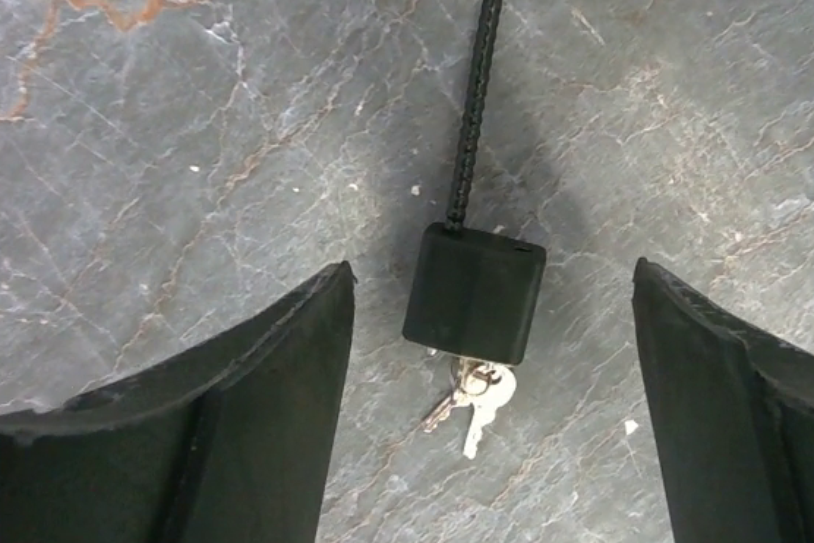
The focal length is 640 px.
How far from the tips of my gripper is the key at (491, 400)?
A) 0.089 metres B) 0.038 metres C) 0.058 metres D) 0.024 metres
C

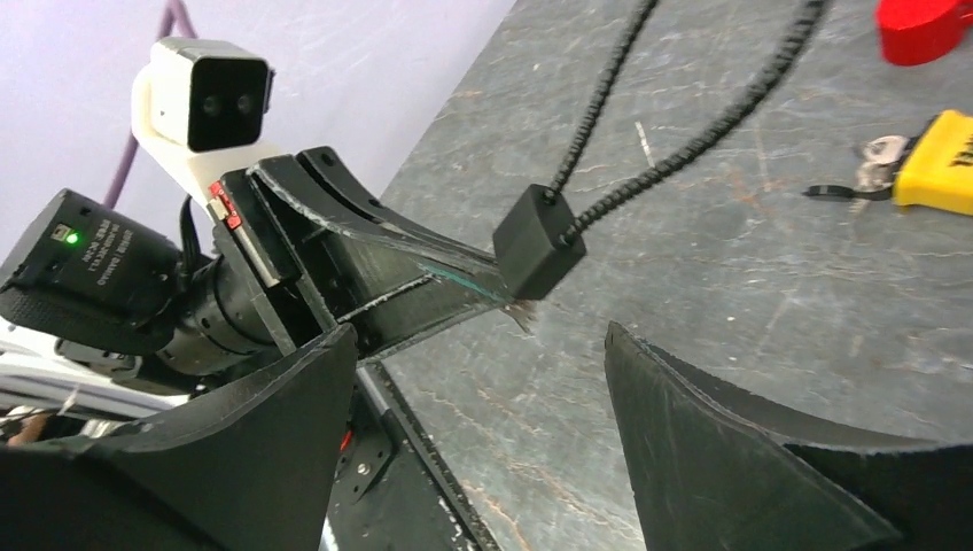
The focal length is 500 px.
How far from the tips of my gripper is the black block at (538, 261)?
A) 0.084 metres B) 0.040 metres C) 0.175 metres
B

